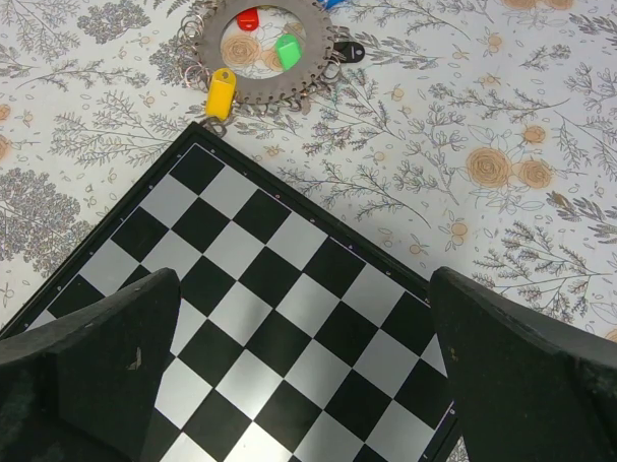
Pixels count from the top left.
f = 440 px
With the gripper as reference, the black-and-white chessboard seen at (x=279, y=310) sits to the left.
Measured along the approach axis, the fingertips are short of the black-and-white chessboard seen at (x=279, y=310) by 3.2 in.
